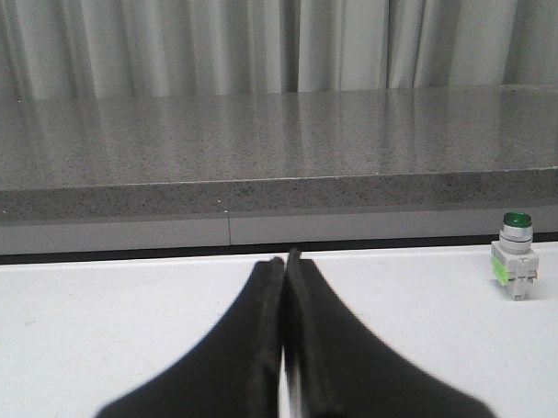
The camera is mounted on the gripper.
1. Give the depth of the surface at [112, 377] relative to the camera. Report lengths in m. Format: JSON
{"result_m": 0.378}
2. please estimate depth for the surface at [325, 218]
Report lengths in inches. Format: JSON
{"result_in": 21.3}
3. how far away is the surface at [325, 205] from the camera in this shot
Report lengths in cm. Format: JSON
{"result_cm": 52.5}
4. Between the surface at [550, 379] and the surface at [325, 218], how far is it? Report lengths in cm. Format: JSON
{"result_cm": 27.1}
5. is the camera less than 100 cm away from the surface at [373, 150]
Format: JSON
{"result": true}
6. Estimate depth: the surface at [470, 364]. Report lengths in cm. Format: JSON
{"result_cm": 36.9}
